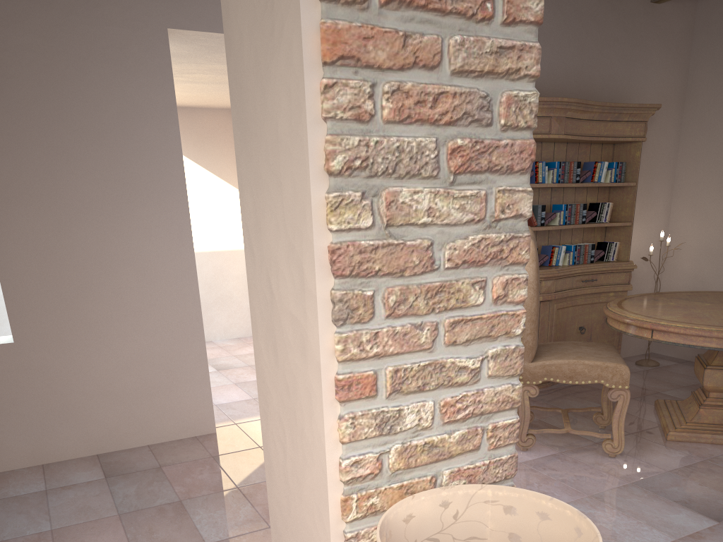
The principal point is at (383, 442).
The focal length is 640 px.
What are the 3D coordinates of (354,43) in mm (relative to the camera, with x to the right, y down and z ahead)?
(-43, -606, 972)

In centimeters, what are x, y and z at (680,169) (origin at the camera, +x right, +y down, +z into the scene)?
(248, -228, 534)

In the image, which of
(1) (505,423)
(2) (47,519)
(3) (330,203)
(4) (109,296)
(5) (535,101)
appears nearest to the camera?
(3) (330,203)

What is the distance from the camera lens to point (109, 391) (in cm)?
373

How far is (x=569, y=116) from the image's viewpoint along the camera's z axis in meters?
4.31

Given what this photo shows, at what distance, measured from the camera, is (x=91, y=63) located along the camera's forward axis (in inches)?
127

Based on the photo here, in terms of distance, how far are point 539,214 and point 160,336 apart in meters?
2.75

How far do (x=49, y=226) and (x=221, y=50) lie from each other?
153cm

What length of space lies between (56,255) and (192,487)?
143cm

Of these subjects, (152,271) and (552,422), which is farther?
(552,422)

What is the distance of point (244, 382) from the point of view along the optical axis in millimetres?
5236

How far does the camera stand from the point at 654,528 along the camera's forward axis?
281 centimetres

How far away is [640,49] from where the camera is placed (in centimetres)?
482

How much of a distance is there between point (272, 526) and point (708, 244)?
5038 millimetres

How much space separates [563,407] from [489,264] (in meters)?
3.40

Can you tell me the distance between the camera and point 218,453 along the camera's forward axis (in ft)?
12.4

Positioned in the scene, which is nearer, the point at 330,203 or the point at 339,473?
the point at 330,203

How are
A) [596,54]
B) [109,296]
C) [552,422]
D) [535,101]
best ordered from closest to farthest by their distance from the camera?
[535,101] < [109,296] < [552,422] < [596,54]

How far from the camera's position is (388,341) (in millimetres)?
1158

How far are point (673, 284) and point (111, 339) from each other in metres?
4.61

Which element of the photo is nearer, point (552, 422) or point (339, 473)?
point (339, 473)

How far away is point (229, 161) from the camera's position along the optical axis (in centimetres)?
640

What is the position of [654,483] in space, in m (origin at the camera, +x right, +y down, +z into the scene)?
(1.38, 0.21, 3.26)
